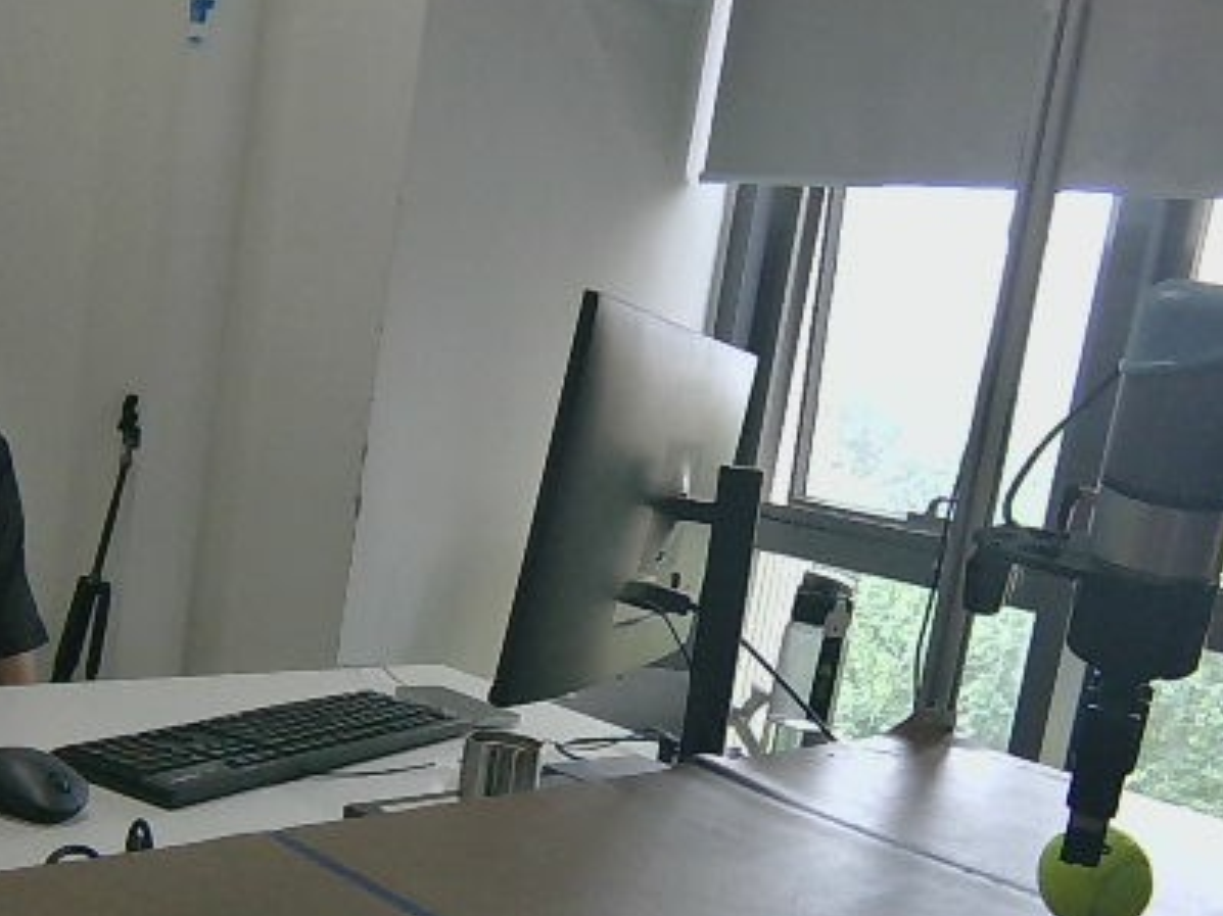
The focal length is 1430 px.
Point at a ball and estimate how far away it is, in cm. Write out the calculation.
Pixel: (1098, 899)
Endpoints: (1042, 889), (1151, 875)
Size in pixels = √((1151 - 1042)² + (889 - 875)²) = 110 px
Real size ≈ 6.4 cm
Distance from the camera = focal length · real size / size in pixels = 1430 · 6.4 / 110 = 83.2 cm
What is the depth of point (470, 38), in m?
2.434
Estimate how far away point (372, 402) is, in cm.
243.3
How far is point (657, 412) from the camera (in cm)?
120.9
